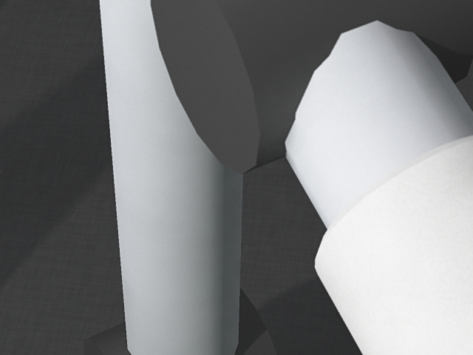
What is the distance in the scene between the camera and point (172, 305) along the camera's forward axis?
0.631 m

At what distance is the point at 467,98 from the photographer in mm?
1026

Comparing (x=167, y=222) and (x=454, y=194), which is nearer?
(x=454, y=194)

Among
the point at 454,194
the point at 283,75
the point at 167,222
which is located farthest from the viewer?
the point at 167,222

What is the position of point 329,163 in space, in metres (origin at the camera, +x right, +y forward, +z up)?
(0.027, 0.411, 0.004)

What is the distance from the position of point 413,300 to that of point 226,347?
0.996ft

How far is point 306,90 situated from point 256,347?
301 mm

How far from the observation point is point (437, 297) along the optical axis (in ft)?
1.234

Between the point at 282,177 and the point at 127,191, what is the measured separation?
402mm

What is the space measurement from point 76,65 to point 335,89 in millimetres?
673

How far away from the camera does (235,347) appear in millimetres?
693

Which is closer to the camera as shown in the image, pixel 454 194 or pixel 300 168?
pixel 454 194

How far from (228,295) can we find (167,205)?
0.083 metres

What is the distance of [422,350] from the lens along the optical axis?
378mm

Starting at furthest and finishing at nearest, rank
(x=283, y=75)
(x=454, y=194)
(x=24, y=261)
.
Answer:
(x=24, y=261)
(x=283, y=75)
(x=454, y=194)

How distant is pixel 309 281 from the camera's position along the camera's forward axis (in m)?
0.912

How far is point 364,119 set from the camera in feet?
1.336

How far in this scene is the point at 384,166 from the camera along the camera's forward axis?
401 millimetres

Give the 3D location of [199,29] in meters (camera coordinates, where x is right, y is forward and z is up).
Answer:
(-0.011, 0.430, 0.044)

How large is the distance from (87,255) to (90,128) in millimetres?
120

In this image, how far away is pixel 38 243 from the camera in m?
0.943

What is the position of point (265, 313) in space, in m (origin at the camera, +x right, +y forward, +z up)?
(0.018, 0.895, -0.084)
